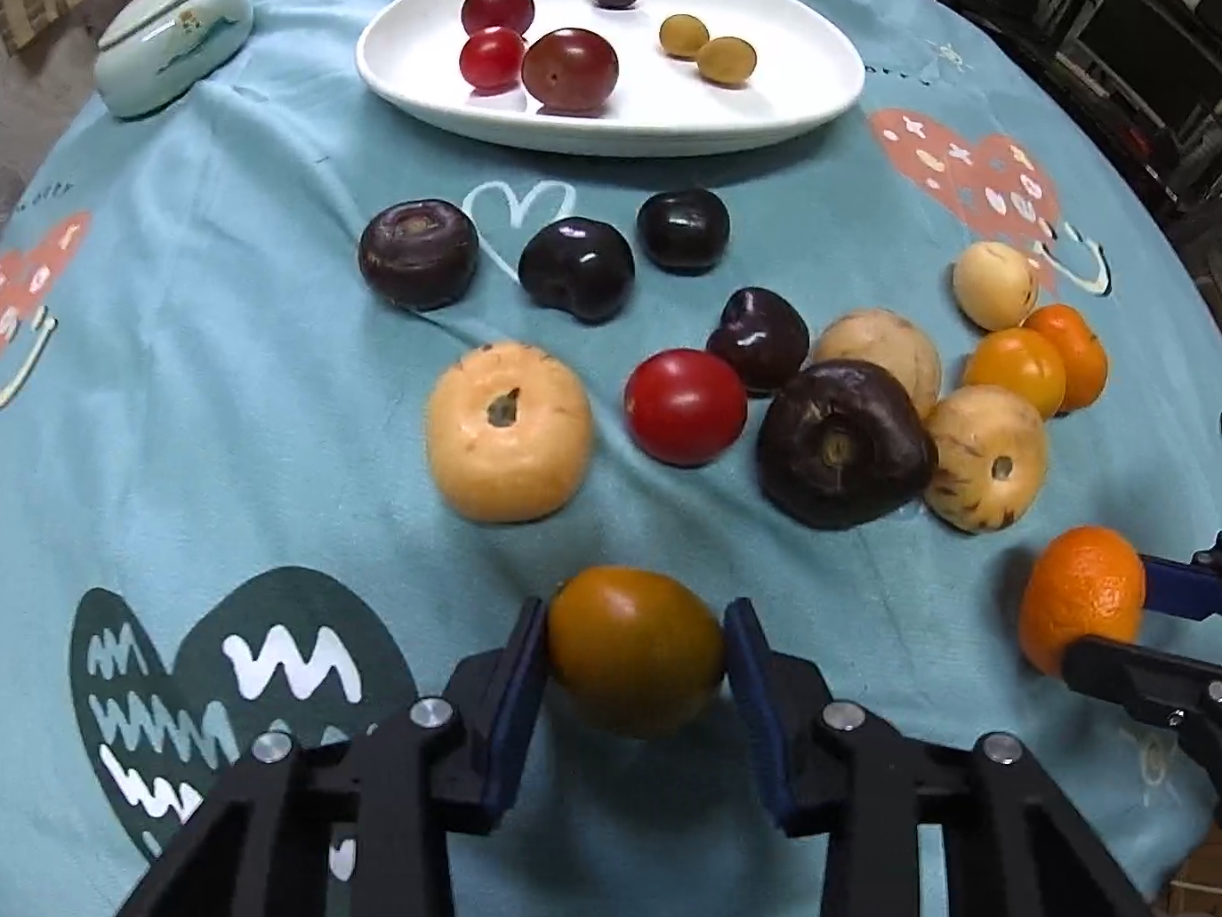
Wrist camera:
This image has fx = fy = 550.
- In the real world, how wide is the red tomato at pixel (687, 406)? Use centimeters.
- 3.2 centimeters.
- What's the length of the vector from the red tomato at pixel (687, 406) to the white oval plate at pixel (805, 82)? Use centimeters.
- 21.8 centimeters.
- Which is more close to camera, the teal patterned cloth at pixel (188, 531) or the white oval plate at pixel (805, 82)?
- The teal patterned cloth.
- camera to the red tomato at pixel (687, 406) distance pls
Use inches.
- 5.4 inches.
